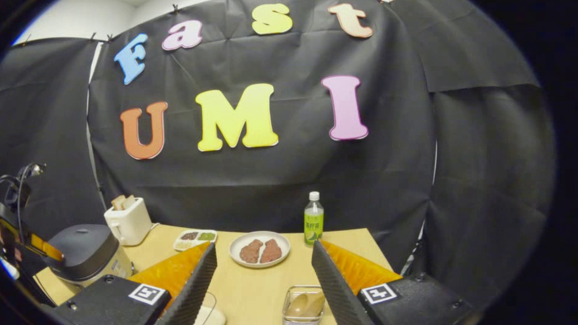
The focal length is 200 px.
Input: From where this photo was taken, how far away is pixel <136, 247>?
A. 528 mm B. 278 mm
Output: A. 528 mm
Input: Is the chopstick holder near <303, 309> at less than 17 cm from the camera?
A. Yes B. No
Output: B. No
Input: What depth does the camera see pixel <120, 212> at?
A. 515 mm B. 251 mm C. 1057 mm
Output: A. 515 mm
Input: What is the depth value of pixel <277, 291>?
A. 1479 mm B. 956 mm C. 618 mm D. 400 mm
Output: D. 400 mm
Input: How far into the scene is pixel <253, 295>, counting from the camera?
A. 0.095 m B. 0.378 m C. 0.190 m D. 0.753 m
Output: B. 0.378 m
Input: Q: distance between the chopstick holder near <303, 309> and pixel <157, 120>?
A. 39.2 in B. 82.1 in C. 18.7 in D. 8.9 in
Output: A. 39.2 in
